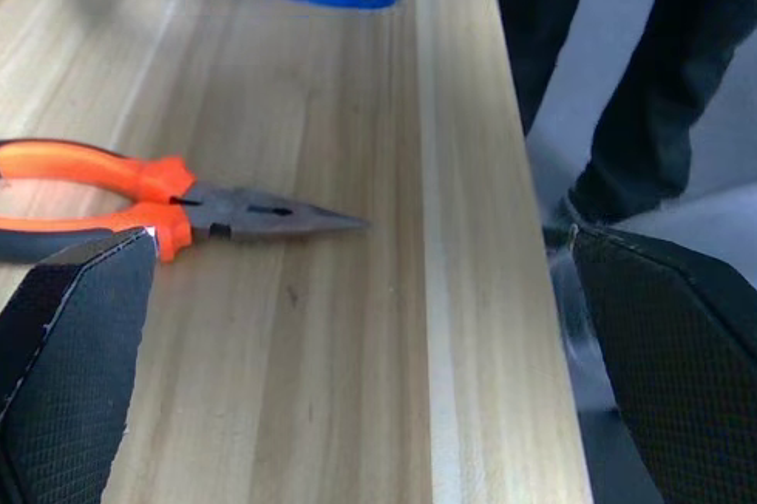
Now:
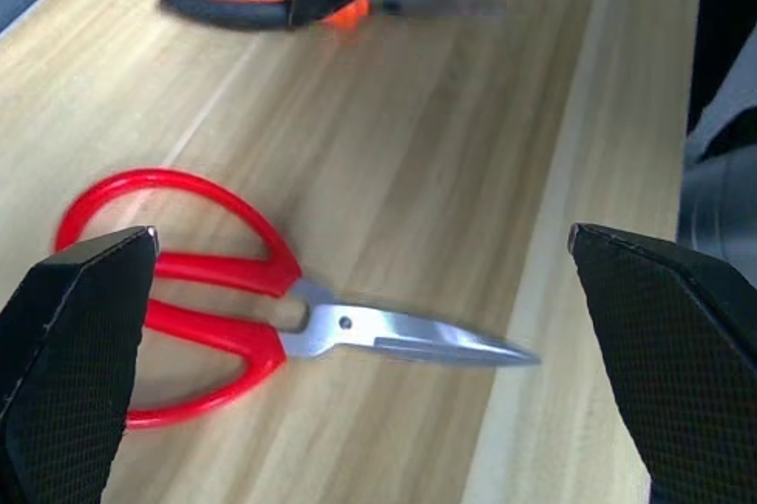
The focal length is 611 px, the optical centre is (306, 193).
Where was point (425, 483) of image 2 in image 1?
out of view
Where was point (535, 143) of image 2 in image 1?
[405, 327]
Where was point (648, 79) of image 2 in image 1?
[495, 210]
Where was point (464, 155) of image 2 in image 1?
[332, 371]
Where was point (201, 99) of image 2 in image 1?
out of view
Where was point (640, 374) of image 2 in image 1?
on the gripper
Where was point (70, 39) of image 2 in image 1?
out of view
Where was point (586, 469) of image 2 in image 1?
out of view
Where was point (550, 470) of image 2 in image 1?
out of view
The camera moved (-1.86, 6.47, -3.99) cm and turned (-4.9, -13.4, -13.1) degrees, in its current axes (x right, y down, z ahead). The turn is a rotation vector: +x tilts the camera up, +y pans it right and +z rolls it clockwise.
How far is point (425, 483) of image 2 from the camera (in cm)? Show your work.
Same point in image 1: out of view, so can't triangulate
Estimated depth ~ 17.8 cm
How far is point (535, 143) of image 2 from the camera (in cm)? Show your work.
Same point in image 1: (405, 327)
Lens distortion: small
With the camera's turn undone = (405, 327) rotated by (4.9, 13.4, 13.1) degrees = (526, 316)
Disparity in y = 316 - 143 = 173 px
Pixels from centre = 316 - 193 = 123 px
Depth = (focal length * move down - pixels from centre * move ahead) / disparity = (611 * 6.47 - 123 * (-3.99)) / 173 = (3953.17 - (-490.77)) / 173 = 4443.94 / 173 = 25.7 cm
